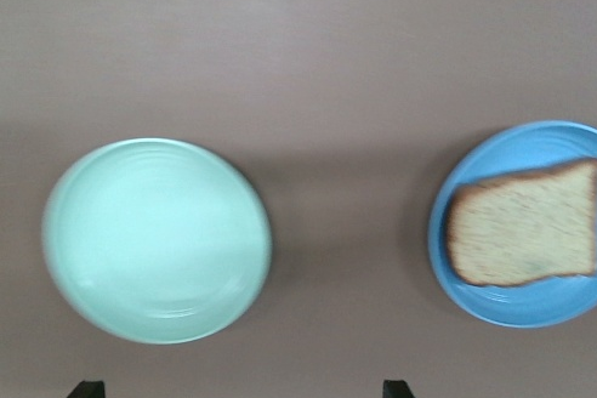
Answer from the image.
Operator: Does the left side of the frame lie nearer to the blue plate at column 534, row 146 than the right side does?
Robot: no
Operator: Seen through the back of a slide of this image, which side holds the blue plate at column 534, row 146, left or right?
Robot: left
